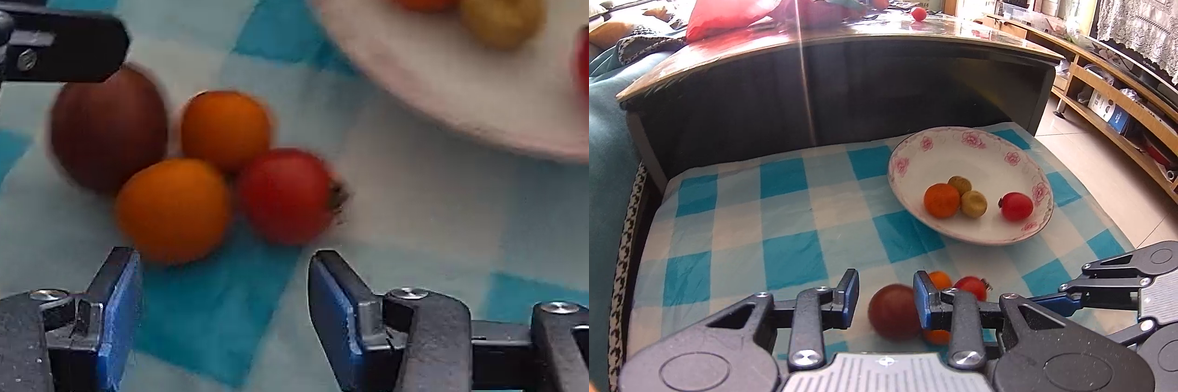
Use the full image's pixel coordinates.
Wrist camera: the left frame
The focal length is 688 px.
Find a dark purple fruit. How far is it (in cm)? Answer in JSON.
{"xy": [110, 127], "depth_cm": 20.6}
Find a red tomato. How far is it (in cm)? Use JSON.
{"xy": [287, 194], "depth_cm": 19.1}
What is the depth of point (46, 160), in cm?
24.3
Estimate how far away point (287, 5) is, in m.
0.27
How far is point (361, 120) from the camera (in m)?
0.23
